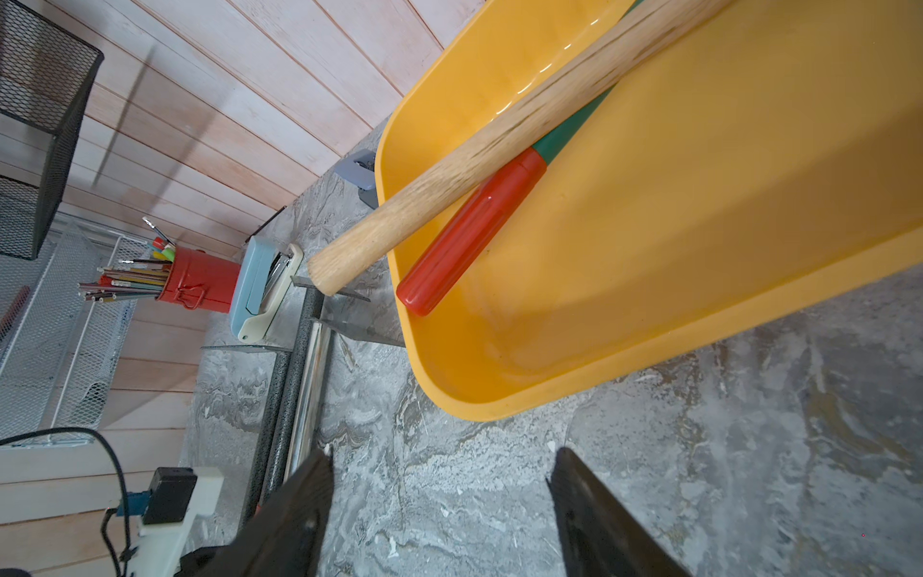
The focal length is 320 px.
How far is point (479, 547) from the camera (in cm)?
21.1
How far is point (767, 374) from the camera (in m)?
0.147
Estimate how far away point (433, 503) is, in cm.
24.1
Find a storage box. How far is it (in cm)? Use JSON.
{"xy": [450, 395], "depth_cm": 17.0}
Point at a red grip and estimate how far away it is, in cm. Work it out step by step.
Pixel: (464, 234)
Endpoints: (406, 307), (535, 151)
Size in pixels = √((535 - 406)² + (307 - 151)²) = 202 px
Actual size ≈ 11.1 cm
Distance from the camera = focal length × actual size / size in pixels = 320 × 11.1 / 202 = 17.6 cm
